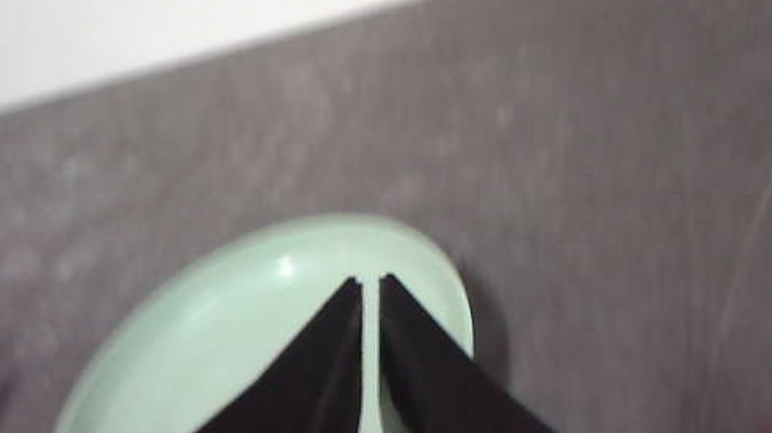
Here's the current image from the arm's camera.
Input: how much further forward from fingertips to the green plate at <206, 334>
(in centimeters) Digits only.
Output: 21.4
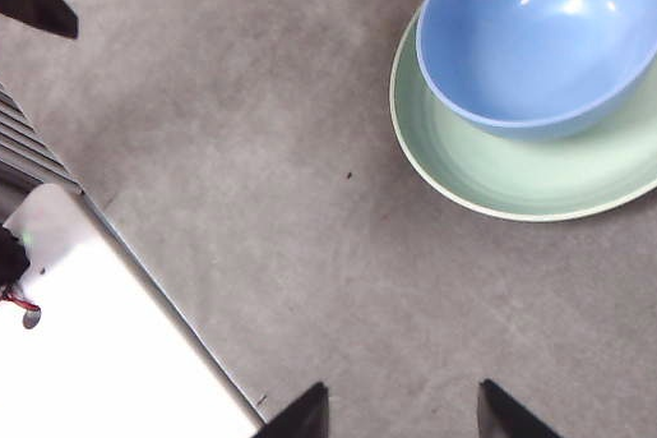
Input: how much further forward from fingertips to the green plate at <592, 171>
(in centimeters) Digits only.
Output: 22.4
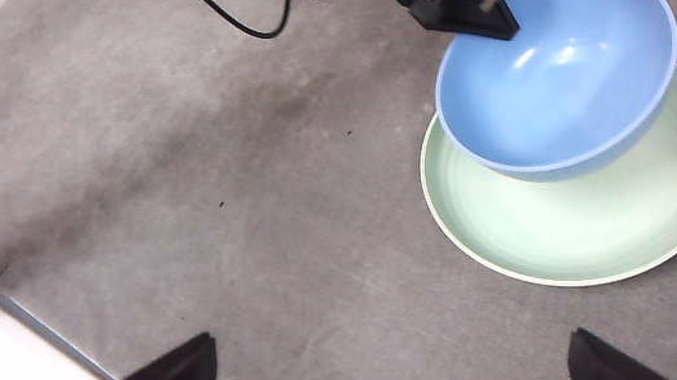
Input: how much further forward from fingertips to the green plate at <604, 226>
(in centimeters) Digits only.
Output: 24.8
